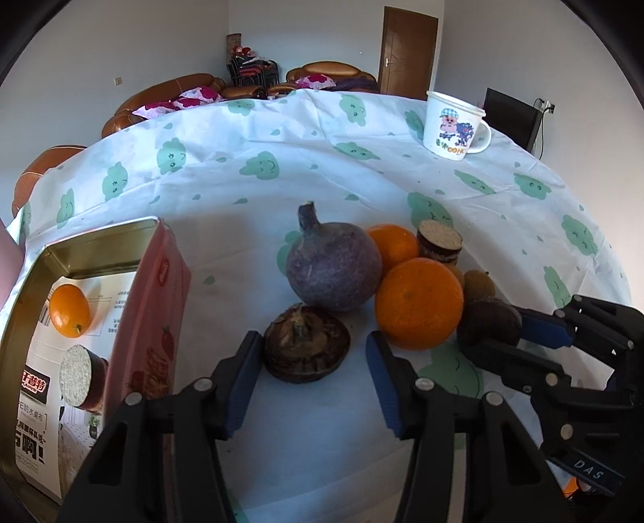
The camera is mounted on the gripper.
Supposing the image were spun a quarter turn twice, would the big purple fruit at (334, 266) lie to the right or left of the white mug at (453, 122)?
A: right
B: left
A

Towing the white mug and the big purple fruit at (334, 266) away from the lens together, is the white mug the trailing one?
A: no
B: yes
A

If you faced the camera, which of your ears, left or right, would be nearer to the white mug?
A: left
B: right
A

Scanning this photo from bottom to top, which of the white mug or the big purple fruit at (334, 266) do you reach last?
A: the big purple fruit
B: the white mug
B

